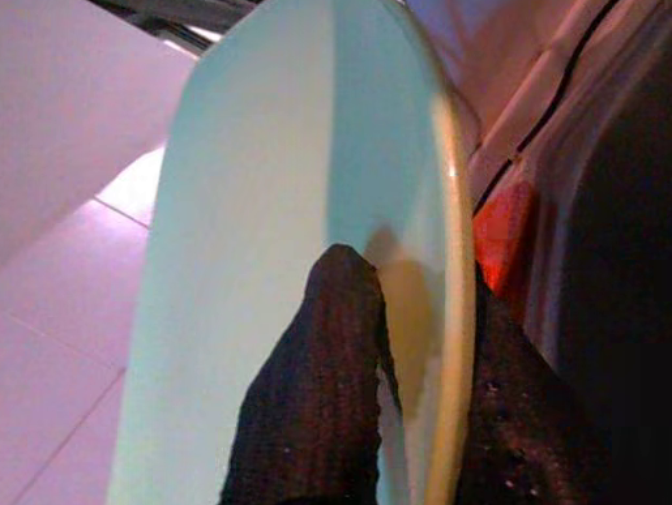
1. Could you check if point column 313, row 95 is closer to the camera than 10 cm?
1. No 2. Yes
1. No
2. I'm checking: point column 566, row 411 further than 2.5 cm from the camera?
1. No 2. Yes
2. Yes
3. Depth to point column 128, row 462, please.
1. 47 cm 2. 23 cm 3. 11 cm
2. 23 cm
4. Looking at this photo, is point column 514, row 392 or point column 531, row 300 farther from where the picture was taken?
1. point column 531, row 300 2. point column 514, row 392
1. point column 531, row 300
5. how far is point column 531, row 300 from point column 566, row 411 in real life
1. 26 cm 2. 44 cm
1. 26 cm
6. depth from camera for point column 553, row 356
1. 8 cm 2. 26 cm 3. 45 cm 4. 15 cm
2. 26 cm
